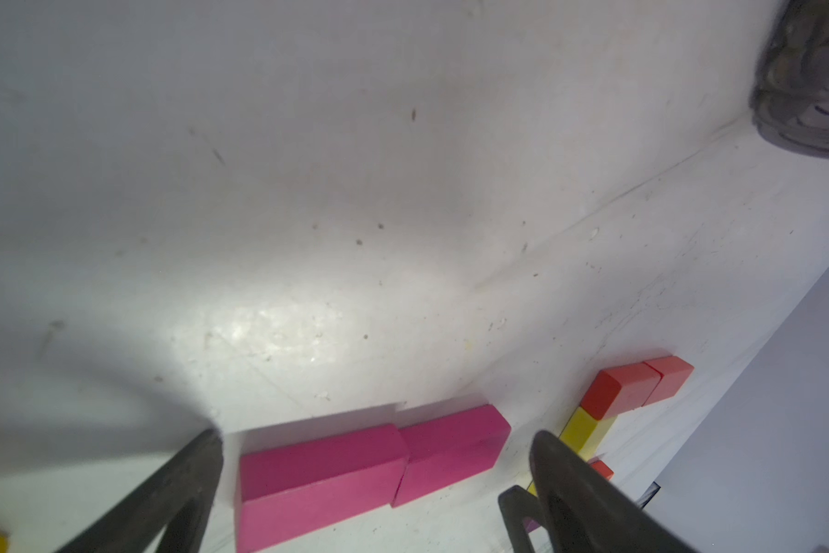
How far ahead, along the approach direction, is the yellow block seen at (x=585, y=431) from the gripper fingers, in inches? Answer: about 3.3 in
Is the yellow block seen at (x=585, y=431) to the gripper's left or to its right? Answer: right
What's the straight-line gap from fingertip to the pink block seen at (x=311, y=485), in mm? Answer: about 28 mm
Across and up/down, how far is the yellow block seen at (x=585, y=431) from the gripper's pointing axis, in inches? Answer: right: 5.6 in; down: 4.0 in
